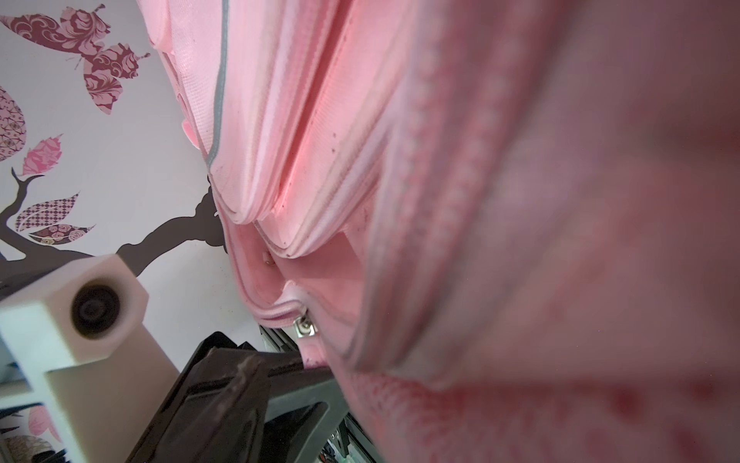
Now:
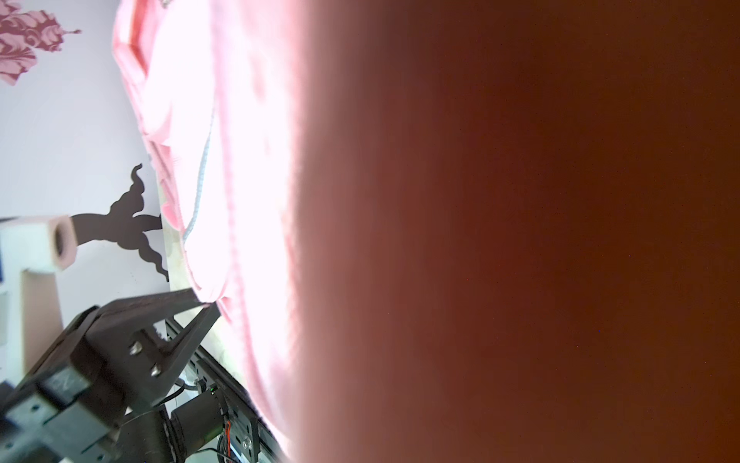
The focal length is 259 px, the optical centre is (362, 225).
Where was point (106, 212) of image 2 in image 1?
[193, 214]
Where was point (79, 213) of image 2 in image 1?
[174, 219]
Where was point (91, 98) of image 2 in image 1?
[168, 115]
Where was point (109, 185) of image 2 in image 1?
[193, 192]
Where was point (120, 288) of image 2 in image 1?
[215, 284]
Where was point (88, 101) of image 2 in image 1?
[166, 118]
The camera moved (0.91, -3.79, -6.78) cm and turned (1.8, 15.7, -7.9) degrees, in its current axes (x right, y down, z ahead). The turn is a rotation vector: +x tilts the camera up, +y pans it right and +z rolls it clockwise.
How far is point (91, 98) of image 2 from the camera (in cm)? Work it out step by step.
In image 1: (168, 115)
Lens distortion: small, but non-square pixels can throw off triangulation
Depth by eye ≈ 49.2 cm
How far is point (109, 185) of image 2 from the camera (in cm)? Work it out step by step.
In image 1: (193, 192)
Lens distortion: small
Without the rotation = (193, 192) rotated by (-1.8, -15.7, 7.9) degrees = (76, 158)
Disparity in x = 76 − 109 = -33 px
Pixels from centre = 76 − 362 = -286 px
Depth = (focal length × move right − pixels from centre × move ahead) ÷ disparity = (259 × 0.91 − (-286) × (-6.78)) ÷ (-33) = (235.69 − 1939.08) ÷ (-33) = -1703.39 ÷ (-33) = 51.6 cm
